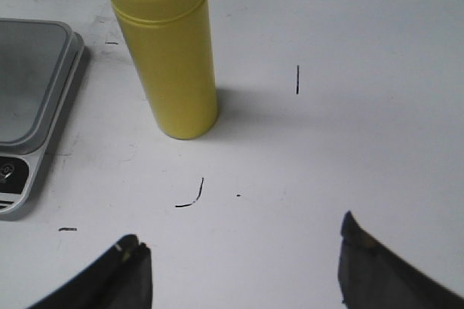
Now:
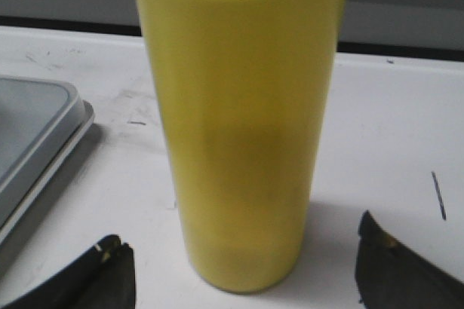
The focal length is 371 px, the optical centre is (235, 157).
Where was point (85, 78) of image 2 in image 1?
[65, 7]
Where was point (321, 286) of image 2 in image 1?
[226, 133]
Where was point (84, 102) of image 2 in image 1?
[75, 34]
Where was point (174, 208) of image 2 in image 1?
[145, 99]
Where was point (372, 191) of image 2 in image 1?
[260, 80]
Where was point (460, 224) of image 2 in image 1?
[304, 96]
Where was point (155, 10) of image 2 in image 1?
[127, 24]
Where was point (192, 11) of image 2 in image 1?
[142, 27]
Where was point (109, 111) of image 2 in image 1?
[90, 34]
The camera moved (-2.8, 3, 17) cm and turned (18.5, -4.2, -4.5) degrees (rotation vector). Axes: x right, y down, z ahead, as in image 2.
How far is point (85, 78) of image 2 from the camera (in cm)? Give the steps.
Match in image 1: (65, 7)
Lens distortion: small
With the camera's turn undone = (65, 7) rotated by (-18.5, 4.2, 4.5) degrees = (115, 126)
Disparity in y = 126 - 78 = 48 px
Pixels from centre = 126 - 157 = -31 px
Depth = (focal length * move down - pixels from centre * move ahead) / disparity = (371 * 3 - (-31) * 17) / 48 = (1113 - (-527)) / 48 = 1640 / 48 = 34.2 cm
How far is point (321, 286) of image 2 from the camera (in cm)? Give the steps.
Match in image 1: (226, 133)
Lens distortion: small
With the camera's turn undone = (226, 133) rotated by (-18.5, 4.2, 4.5) degrees = (251, 255)
Disparity in x = 251 - 321 = -70 px
Pixels from centre = 251 - 235 = 16 px
Depth = (focal length * move right - pixels from centre * move ahead) / disparity = (371 * (-2.8) - 16 * 17) / (-70) = (-1038.8 - 272) / (-70) = -1310.8 / (-70) = 18.7 cm
